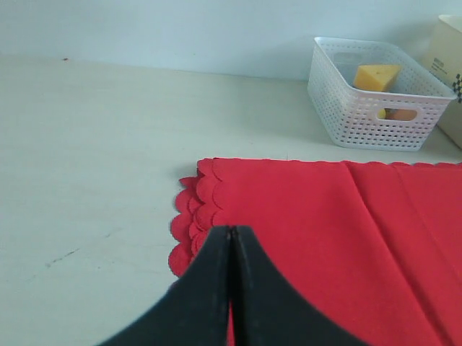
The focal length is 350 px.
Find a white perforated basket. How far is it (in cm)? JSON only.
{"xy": [347, 109], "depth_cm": 46.5}
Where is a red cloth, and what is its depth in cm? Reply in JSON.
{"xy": [363, 237], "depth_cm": 35.1}
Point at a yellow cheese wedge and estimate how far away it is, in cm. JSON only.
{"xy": [372, 77], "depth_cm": 51.2}
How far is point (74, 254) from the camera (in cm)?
31.3
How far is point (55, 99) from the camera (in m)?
0.525
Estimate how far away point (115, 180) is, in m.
0.395
